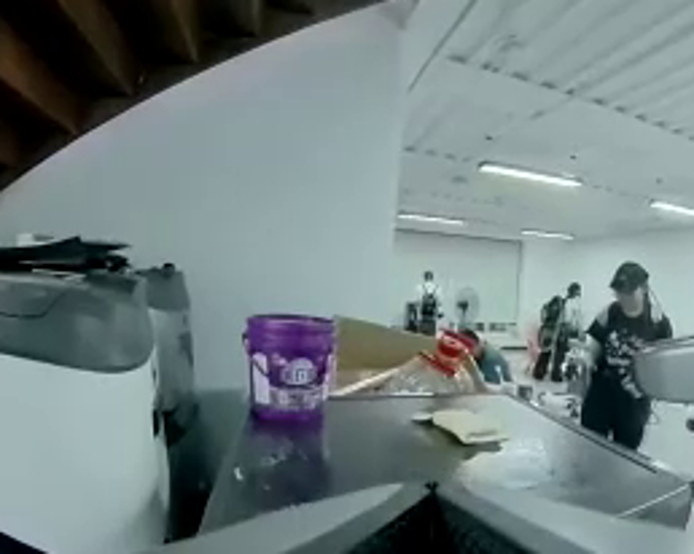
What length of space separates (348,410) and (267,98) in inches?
55.45

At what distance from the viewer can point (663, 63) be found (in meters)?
1.908

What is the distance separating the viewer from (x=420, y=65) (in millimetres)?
2191

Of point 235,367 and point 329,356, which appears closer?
point 329,356

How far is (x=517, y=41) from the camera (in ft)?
6.963

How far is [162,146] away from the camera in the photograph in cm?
160.2

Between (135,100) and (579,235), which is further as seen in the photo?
(579,235)

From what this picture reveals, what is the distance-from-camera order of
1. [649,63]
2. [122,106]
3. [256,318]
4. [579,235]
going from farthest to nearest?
[579,235]
[649,63]
[122,106]
[256,318]

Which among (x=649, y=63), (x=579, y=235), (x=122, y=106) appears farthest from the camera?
(x=579, y=235)

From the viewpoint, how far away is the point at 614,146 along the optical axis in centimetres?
326.9

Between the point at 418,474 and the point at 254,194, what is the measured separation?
141.4 cm

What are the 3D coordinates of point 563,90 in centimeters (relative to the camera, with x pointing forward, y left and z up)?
(254.5, -153.0, 139.9)

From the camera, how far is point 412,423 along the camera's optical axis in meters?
0.686

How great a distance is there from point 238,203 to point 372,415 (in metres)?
1.200

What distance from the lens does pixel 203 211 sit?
164.4 cm

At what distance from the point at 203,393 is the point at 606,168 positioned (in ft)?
14.525

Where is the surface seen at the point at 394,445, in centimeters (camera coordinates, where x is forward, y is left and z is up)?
(58.7, -6.6, -25.6)

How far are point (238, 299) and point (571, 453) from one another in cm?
141.1

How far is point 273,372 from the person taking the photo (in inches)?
26.54

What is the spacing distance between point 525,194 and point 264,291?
4.048 metres

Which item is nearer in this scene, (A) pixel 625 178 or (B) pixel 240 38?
(B) pixel 240 38

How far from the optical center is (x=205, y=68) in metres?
1.600

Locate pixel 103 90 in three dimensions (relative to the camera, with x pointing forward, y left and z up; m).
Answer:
(1.469, 0.978, 0.726)
